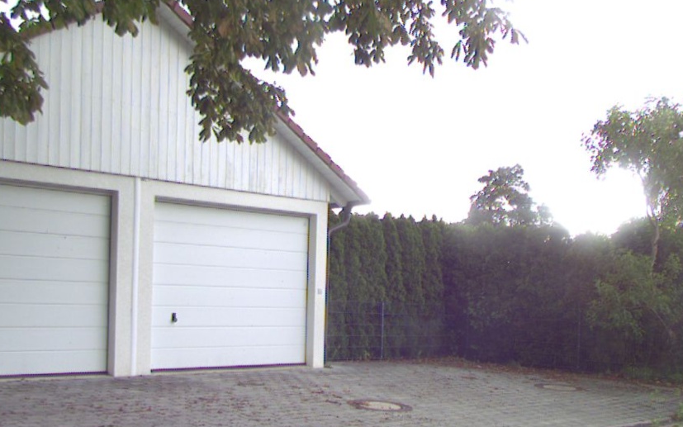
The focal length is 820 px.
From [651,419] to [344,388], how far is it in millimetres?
3671

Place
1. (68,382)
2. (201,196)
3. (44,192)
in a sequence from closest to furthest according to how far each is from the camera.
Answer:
(68,382) → (44,192) → (201,196)

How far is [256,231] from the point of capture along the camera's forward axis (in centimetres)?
1202

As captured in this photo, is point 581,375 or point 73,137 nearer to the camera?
point 73,137

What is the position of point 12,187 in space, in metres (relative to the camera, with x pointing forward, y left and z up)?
(9.60, 3.89, 0.30)

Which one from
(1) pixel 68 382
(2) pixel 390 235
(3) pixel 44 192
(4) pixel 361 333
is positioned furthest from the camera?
(2) pixel 390 235

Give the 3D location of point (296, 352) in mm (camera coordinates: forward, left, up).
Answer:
(12414, 697, -2043)

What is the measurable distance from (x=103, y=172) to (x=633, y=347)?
9.82 meters

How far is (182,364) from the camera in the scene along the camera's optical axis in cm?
1102

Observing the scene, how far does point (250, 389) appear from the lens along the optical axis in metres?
9.78

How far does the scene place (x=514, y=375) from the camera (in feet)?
43.6

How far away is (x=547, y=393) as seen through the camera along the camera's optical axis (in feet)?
37.1

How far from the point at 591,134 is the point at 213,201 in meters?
7.60

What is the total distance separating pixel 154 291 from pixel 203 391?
197cm

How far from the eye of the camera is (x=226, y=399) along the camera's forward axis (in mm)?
8940

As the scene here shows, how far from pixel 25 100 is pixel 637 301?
10.5m

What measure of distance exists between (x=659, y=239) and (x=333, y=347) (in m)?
6.10

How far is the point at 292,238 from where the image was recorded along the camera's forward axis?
12.5 m

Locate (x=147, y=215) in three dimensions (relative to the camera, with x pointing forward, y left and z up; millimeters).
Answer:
(10601, 2525, -41)

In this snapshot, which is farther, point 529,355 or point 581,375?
point 529,355

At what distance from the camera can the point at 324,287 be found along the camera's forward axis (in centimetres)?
1458

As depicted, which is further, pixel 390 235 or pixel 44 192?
pixel 390 235

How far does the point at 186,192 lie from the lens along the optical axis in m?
11.0
